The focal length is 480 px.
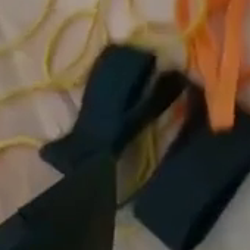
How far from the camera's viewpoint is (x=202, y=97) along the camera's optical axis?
0.534ft

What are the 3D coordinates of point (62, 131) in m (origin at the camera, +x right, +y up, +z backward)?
(-0.026, -0.002, -0.200)

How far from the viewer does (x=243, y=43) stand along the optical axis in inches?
7.04

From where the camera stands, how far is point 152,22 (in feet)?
0.641

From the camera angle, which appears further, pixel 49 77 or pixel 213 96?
pixel 49 77

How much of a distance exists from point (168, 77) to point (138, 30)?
34mm

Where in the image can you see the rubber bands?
(162, 100)

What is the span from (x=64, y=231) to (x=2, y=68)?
160 millimetres

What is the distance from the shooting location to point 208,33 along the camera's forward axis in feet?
0.581

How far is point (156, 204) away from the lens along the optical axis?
0.510 feet

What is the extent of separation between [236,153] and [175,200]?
0.025 metres

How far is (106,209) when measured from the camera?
0.322ft

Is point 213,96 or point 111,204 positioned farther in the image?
point 213,96

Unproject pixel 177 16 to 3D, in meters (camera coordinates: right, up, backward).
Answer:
(0.021, 0.043, -0.187)

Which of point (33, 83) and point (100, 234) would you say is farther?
point (33, 83)

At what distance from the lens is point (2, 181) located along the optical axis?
20.6cm

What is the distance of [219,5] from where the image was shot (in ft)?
0.592
